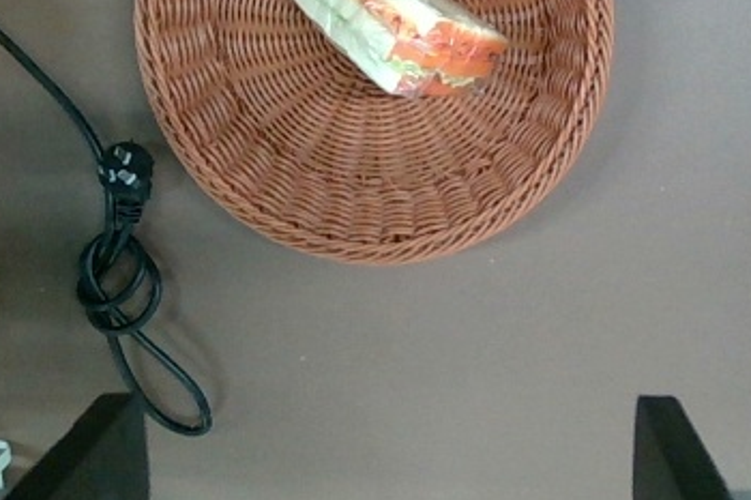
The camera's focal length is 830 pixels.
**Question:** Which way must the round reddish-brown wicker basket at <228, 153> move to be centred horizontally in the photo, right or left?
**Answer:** right

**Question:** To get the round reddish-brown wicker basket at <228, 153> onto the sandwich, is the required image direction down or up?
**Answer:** up

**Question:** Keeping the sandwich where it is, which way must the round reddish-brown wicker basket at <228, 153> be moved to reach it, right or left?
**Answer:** right

